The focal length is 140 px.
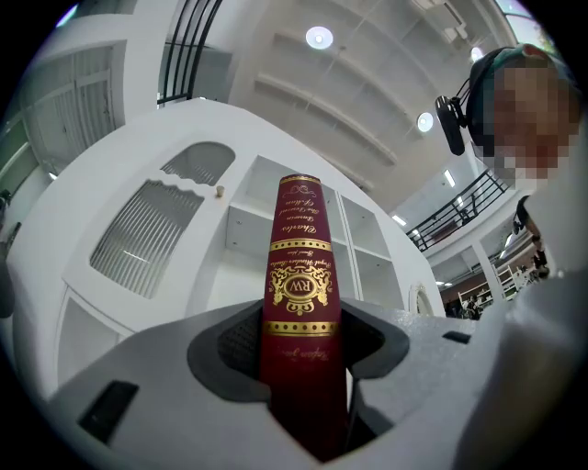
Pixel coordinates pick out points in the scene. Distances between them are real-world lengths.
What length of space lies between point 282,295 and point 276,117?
15.873 feet

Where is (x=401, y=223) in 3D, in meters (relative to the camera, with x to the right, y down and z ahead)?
(4.314, -0.423, 4.868)

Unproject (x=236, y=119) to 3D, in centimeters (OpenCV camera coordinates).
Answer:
(-65.4, -127.2, 121.6)

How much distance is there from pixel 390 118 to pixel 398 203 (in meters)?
2.79

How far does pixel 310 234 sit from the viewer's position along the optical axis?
107 mm

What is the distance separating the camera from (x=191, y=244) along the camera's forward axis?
22.7 centimetres

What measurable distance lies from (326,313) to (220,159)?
0.54m

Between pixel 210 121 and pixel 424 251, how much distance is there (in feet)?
17.02

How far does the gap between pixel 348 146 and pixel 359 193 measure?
3.58 m

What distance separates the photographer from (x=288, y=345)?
0.08 metres

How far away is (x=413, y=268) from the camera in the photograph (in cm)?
125.5

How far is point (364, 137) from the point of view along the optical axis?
3.66 meters

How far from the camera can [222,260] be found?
1.558ft

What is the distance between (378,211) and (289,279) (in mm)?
1812

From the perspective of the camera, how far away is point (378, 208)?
1612 mm

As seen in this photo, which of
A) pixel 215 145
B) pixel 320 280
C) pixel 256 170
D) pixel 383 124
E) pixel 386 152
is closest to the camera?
pixel 320 280

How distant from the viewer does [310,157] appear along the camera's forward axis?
1448mm

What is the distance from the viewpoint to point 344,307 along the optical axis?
3.70 inches

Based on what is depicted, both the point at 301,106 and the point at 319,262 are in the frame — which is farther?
the point at 301,106

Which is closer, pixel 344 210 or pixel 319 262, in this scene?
pixel 319 262

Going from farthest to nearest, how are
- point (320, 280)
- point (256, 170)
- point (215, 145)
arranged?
point (256, 170) → point (215, 145) → point (320, 280)

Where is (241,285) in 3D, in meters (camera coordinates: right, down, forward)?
(-0.193, 0.186, 0.459)
